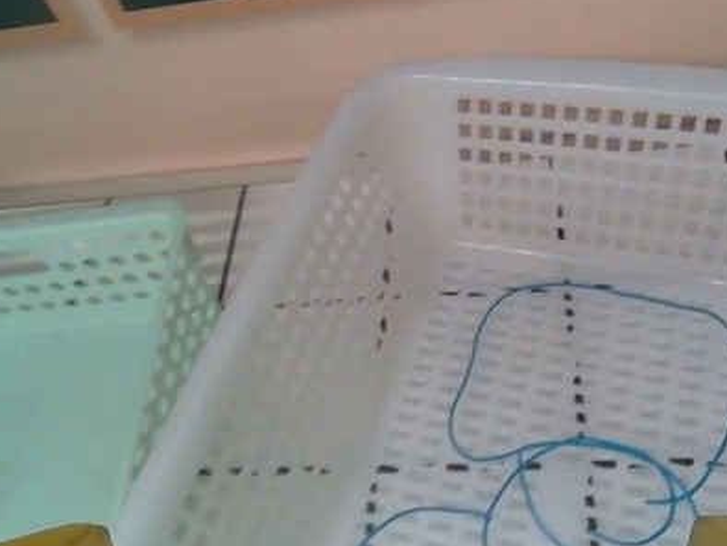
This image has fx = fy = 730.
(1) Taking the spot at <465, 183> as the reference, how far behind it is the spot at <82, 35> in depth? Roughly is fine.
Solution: It's 0.06 meters deeper.
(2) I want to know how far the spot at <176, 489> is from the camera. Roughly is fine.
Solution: 0.26 meters, roughly.
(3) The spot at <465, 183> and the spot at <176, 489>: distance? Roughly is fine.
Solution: Close to 0.22 meters.
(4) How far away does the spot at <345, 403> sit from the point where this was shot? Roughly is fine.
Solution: It's 0.34 meters away.
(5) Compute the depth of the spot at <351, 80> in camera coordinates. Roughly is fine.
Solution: Maybe 0.46 meters.
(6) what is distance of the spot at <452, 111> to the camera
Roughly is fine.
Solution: I'd say 0.36 meters.
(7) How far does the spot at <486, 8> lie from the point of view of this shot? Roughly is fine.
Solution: Around 0.41 meters.
